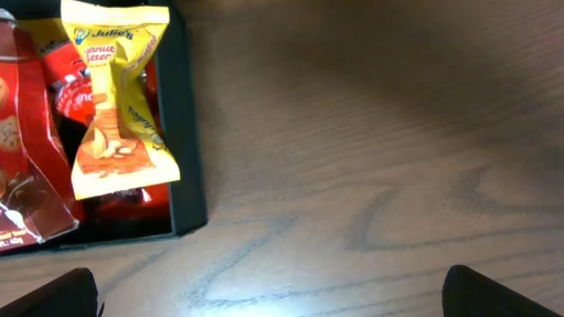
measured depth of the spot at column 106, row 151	202 millimetres
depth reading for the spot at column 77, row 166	203 millimetres
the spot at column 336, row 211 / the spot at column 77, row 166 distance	193 millimetres
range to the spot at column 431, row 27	309 millimetres
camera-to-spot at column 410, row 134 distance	302 millimetres
